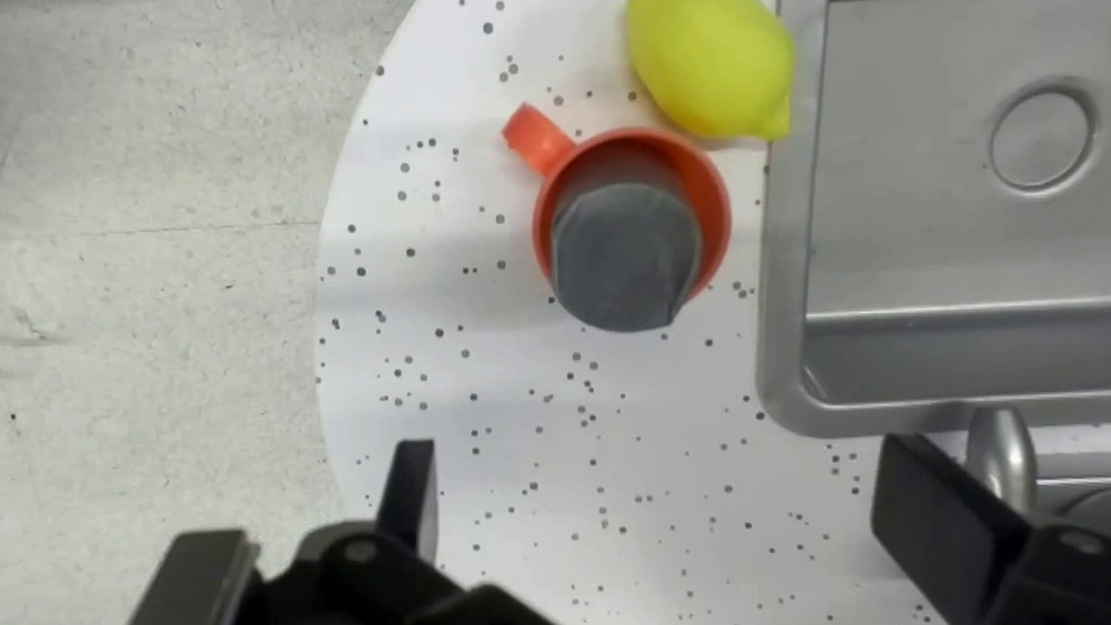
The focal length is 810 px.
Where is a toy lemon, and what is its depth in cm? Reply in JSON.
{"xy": [708, 54], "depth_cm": 22.7}
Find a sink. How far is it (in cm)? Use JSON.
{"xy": [787, 296], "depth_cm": 28.2}
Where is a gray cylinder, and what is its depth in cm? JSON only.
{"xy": [625, 258], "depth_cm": 21.1}
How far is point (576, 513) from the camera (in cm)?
32.5
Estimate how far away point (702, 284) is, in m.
0.242
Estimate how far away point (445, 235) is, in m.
0.282
